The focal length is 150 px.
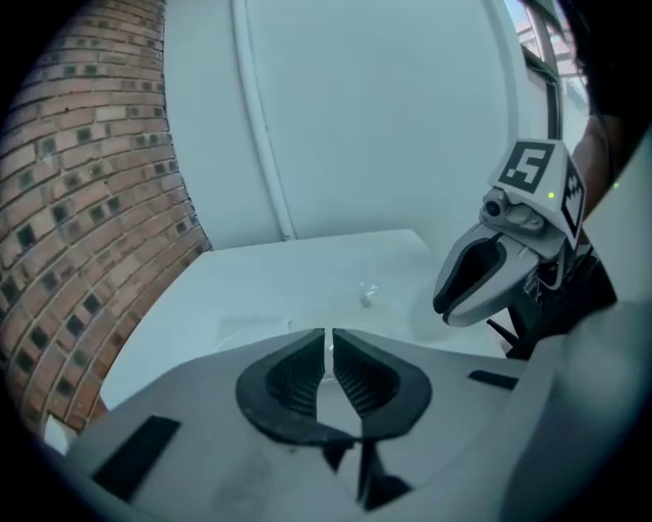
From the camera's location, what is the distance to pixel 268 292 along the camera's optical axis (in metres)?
0.315

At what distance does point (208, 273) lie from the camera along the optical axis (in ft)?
1.338

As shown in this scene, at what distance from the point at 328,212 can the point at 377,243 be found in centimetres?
20.5

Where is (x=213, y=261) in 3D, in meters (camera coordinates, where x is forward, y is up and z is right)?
(0.468, -0.017, -0.402)

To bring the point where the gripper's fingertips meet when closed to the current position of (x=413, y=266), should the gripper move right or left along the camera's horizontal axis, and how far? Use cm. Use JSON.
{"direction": "right", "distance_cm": 18.3}

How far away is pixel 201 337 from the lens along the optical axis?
0.224m

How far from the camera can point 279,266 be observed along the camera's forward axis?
1.278 ft

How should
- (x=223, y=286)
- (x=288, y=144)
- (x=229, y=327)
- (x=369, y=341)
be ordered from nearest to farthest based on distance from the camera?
(x=369, y=341) < (x=229, y=327) < (x=223, y=286) < (x=288, y=144)

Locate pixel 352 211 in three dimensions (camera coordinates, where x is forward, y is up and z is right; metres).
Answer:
(0.513, 0.155, 0.085)

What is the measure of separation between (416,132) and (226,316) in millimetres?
691

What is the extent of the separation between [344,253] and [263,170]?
0.371 metres

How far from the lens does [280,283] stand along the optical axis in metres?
0.333

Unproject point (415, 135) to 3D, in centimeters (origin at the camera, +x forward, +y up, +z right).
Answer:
(35.9, 37.0, 26.4)

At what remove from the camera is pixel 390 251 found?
38.2 cm

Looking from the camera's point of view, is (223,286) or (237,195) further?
(237,195)

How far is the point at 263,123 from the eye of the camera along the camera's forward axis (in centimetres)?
35.8

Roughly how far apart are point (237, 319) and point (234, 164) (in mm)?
489

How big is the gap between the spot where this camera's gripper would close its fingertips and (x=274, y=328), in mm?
175

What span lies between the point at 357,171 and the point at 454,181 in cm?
35.2

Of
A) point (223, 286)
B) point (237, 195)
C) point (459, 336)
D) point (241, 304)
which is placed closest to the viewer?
point (459, 336)

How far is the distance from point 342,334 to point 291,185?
1.625ft

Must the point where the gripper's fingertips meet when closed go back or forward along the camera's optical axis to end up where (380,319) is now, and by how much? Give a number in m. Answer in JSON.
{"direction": "forward", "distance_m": 0.119}

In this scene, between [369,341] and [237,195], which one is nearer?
[369,341]

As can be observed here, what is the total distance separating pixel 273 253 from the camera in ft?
1.484

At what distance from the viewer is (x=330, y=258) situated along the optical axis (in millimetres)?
391

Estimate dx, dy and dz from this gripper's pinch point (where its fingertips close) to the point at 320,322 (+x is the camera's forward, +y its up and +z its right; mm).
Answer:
(131, -55, -21)
